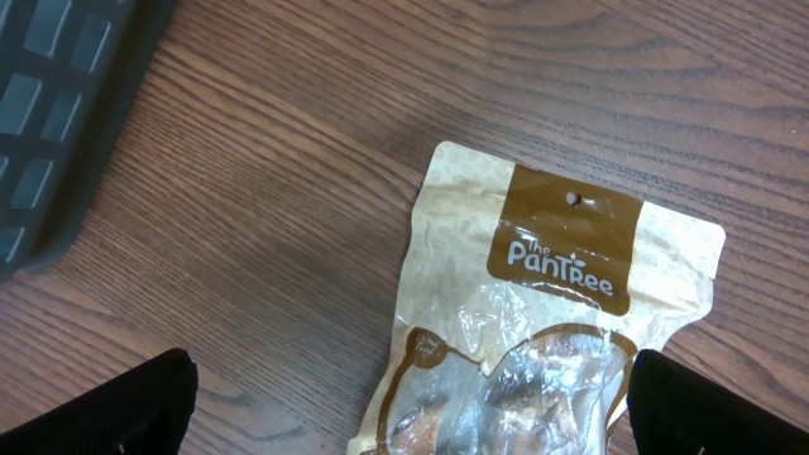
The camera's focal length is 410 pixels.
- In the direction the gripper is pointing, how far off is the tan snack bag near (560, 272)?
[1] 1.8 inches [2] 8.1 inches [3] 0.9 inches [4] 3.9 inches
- [4] 3.9 inches
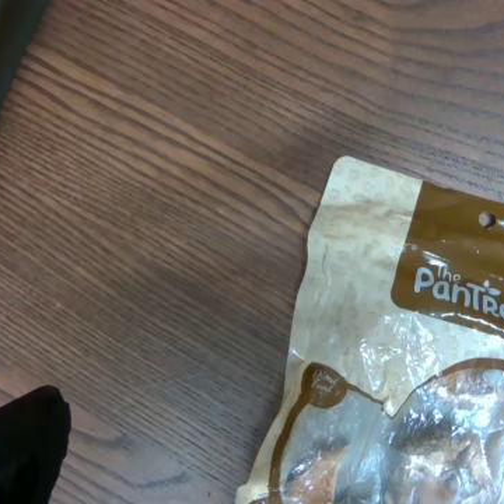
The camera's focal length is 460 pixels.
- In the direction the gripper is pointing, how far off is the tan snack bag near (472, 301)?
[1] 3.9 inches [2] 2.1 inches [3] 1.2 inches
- [1] 3.9 inches
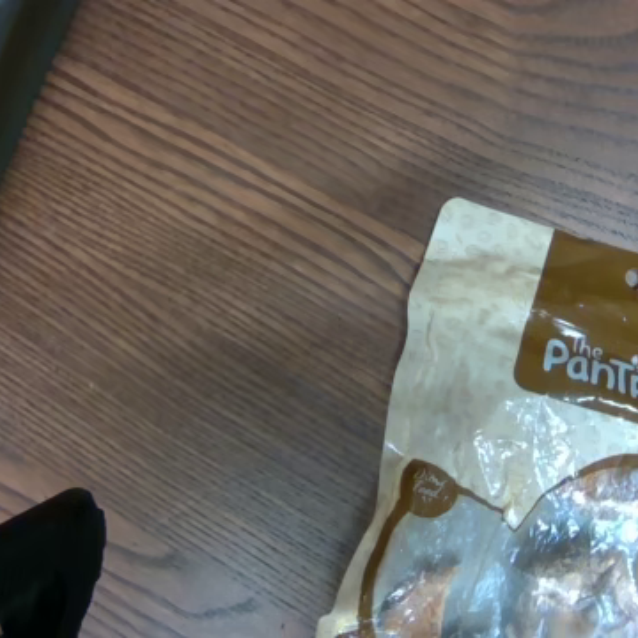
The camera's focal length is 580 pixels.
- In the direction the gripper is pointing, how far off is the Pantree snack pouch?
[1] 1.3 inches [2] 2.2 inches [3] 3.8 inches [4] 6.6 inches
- [3] 3.8 inches
